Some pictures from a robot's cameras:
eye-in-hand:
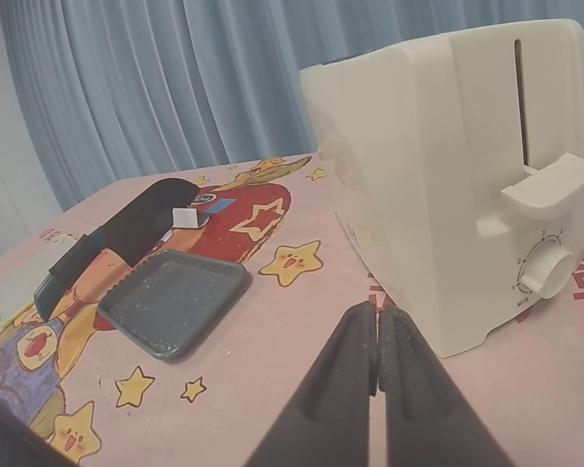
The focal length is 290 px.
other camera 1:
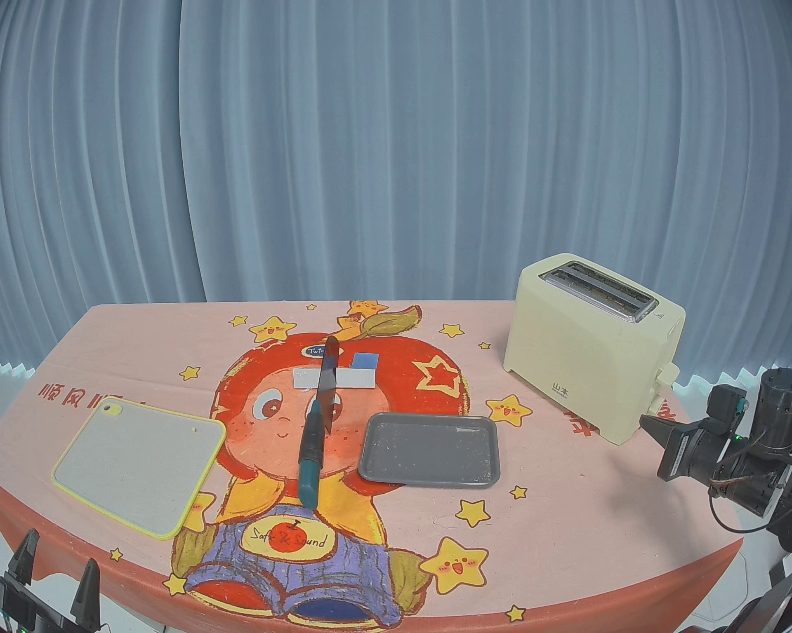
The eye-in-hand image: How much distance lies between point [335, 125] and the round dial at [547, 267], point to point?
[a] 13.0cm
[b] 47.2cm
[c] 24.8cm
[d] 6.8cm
[a]
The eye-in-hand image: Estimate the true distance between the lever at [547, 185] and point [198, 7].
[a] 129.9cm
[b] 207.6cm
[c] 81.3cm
[a]
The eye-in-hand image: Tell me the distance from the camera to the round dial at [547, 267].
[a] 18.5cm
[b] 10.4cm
[b]
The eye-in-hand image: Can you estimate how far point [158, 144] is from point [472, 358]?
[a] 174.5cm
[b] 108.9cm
[a]
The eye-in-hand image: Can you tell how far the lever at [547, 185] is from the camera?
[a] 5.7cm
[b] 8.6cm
[b]
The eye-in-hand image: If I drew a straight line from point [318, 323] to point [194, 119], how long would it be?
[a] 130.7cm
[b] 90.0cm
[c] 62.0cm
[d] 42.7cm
[a]
